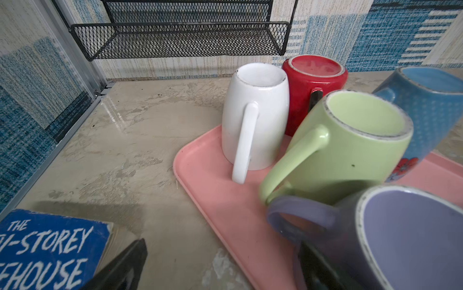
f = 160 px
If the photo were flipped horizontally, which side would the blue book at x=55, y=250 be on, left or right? Right
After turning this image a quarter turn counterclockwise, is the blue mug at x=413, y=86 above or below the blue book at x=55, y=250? Above
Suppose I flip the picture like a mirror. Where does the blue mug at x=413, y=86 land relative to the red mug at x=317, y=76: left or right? Left
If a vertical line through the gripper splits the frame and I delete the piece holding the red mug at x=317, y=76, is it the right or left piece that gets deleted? Right
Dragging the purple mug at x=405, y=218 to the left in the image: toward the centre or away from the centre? Toward the centre
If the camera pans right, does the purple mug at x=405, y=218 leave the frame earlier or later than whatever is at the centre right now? Later
